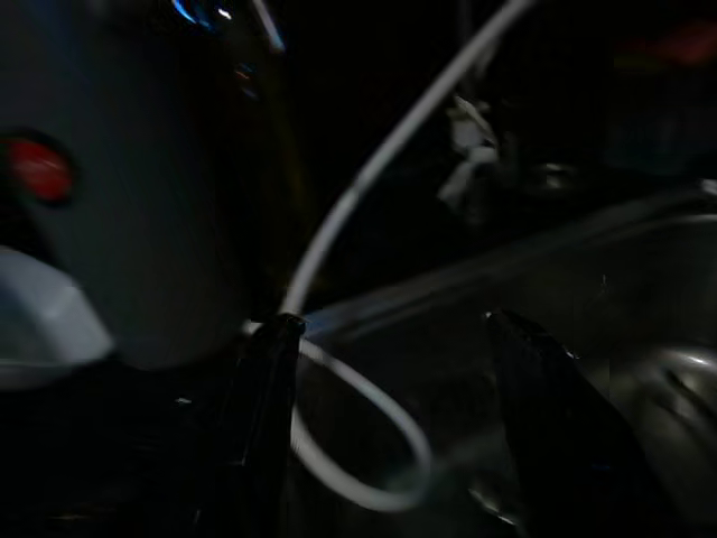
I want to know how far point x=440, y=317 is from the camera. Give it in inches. 16.2 inches
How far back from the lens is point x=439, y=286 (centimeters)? 40.8 centimeters
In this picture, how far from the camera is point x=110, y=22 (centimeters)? 24.1 centimeters
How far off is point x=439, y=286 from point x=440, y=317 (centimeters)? 2.9 centimeters
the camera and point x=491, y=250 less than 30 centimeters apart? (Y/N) N
